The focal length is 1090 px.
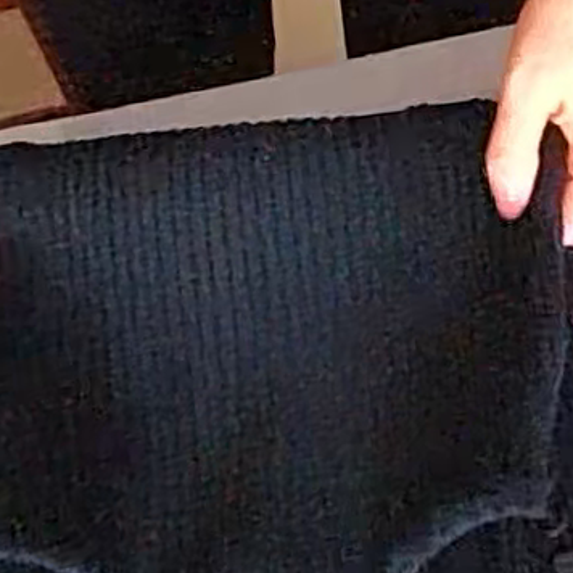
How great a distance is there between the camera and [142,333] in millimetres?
450

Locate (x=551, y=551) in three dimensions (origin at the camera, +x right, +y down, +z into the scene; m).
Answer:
(0.099, 0.098, 0.411)

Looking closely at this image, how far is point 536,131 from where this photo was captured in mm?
428

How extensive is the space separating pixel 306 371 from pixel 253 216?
2.69 inches

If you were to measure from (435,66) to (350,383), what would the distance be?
1.537 feet

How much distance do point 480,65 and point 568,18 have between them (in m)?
0.42

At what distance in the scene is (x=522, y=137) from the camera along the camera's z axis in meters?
0.43

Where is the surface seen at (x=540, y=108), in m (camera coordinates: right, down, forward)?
(0.101, -0.071, 0.424)

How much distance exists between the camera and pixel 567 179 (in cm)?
44.0

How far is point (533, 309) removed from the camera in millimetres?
435

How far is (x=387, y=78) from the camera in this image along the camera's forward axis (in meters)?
0.87

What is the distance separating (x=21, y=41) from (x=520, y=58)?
65.5 centimetres

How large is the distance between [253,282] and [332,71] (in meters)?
0.46

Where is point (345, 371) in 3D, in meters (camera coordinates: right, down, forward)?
(0.024, 0.033, 0.437)

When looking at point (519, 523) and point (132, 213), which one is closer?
point (519, 523)

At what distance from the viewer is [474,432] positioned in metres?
0.43

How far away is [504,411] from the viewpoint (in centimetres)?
42.7

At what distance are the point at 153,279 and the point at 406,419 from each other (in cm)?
11.9

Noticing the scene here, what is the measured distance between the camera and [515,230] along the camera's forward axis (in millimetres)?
444
